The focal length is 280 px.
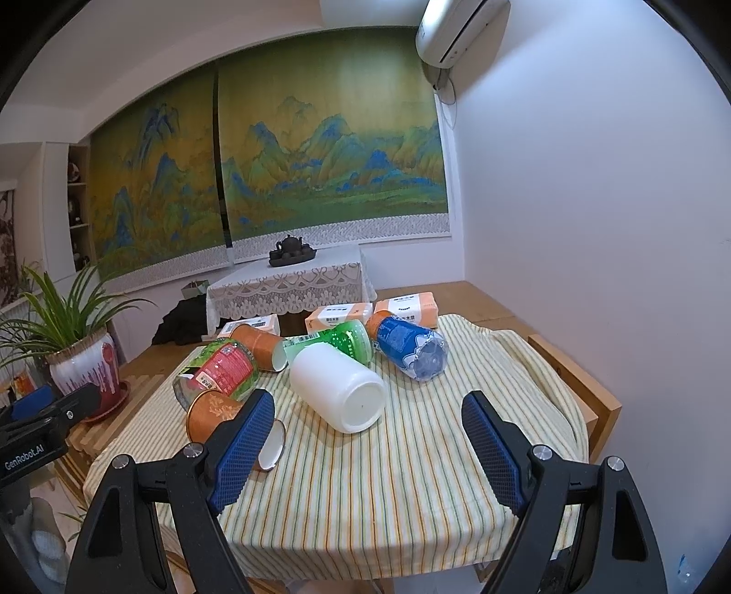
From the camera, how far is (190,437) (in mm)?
225

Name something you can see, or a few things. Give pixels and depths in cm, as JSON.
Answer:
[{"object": "blue bottle", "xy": [411, 344], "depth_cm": 34.1}, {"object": "white plastic cup", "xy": [340, 389], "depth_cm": 25.6}]

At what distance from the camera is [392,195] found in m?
1.69

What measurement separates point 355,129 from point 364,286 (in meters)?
1.14

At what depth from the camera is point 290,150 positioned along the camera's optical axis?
60.86 inches

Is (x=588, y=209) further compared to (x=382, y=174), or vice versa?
(x=382, y=174)

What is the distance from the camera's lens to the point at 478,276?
1661 millimetres

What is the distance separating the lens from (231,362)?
12.48 inches

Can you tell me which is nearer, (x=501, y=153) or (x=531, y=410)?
(x=531, y=410)

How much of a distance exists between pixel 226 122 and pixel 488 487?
219.5cm

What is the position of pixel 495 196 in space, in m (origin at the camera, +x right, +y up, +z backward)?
(0.658, 0.614, -1.246)

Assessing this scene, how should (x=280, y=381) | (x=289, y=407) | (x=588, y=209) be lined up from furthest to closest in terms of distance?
(x=588, y=209), (x=280, y=381), (x=289, y=407)

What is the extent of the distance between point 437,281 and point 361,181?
85.0 cm

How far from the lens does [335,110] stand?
1463 mm

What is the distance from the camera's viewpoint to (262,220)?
5.574 feet

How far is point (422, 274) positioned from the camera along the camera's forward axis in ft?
6.16

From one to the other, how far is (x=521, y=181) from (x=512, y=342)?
938 millimetres

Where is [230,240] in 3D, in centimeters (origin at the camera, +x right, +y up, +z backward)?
(-93.4, 51.7, -171.4)
